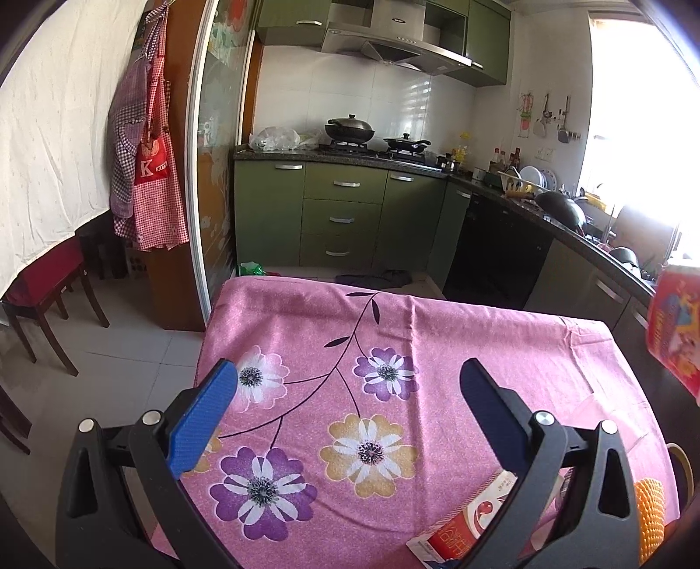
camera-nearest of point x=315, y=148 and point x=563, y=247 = point x=563, y=247
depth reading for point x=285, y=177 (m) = 1.4
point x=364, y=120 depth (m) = 1.7
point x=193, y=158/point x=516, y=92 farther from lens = point x=516, y=92
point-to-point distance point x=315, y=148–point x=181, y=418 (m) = 1.8
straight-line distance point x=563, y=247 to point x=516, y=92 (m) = 1.4
